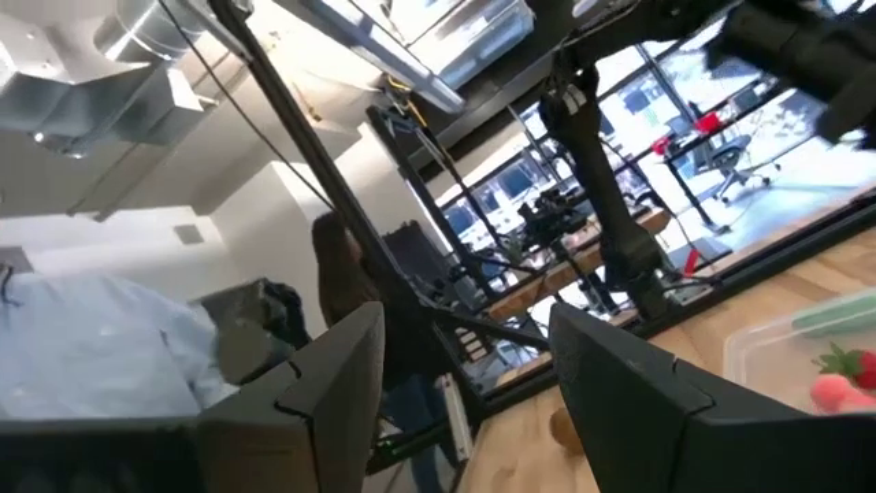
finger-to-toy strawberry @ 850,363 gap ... 444 millimeters.
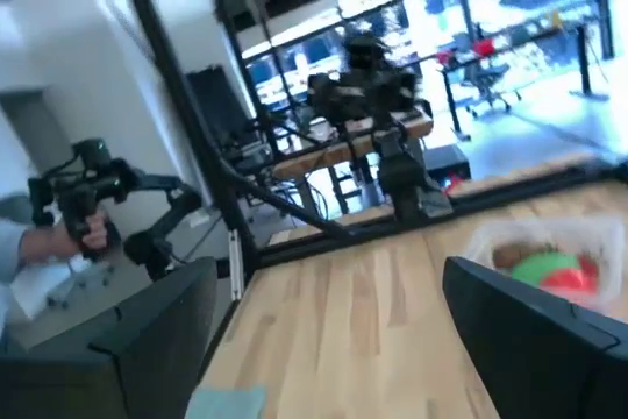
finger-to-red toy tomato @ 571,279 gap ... 415 millimeters.
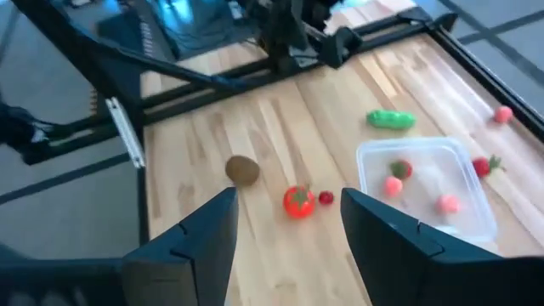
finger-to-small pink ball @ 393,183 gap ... 407 millimeters.
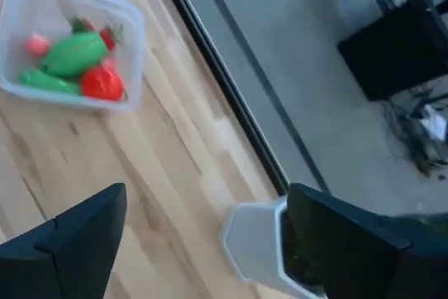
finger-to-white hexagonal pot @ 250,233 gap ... 293 millimeters.
